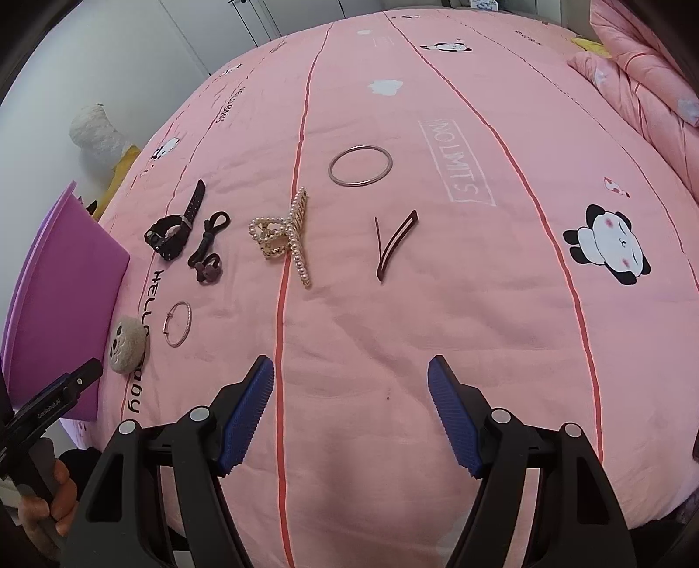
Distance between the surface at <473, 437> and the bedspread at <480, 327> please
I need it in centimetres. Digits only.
12.7
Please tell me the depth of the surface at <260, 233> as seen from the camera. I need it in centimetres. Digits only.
26.1
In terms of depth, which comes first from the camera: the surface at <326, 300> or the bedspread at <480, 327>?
bedspread at <480, 327>
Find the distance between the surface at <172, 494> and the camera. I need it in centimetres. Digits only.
17.6
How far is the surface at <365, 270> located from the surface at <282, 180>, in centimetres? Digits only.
17.4
